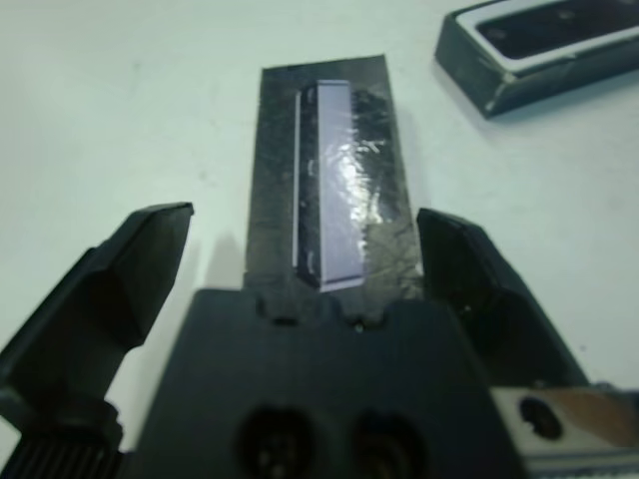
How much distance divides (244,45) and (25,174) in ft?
0.464

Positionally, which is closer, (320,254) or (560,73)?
(320,254)

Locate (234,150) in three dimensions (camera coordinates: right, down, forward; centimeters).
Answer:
(-3.3, -4.5, 14.5)

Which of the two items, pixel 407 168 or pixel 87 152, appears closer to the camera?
pixel 407 168

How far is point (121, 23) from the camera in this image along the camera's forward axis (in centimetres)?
20.0

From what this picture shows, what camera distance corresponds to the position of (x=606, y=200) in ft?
0.368

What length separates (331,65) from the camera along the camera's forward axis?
123 millimetres

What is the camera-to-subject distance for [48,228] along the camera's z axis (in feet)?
0.459

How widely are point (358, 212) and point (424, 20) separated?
144mm

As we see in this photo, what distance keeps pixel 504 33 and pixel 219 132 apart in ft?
0.451

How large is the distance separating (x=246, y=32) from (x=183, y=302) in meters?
0.165

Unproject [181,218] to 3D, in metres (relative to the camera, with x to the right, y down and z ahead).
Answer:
(-0.041, -0.008, 0.099)

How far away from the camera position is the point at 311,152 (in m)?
0.106

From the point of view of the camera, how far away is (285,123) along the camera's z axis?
11.3 cm

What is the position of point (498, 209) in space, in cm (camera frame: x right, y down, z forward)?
(7.8, -1.3, 11.7)

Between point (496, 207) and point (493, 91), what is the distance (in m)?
0.049

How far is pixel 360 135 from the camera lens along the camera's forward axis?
10.7 cm

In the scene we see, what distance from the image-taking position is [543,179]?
11.9cm

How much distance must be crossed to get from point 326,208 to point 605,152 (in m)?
0.124

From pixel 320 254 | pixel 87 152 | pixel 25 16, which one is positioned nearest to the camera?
pixel 320 254

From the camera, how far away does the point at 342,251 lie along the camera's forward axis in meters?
0.090

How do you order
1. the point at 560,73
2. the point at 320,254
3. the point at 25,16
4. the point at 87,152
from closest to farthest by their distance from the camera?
1. the point at 320,254
2. the point at 560,73
3. the point at 87,152
4. the point at 25,16
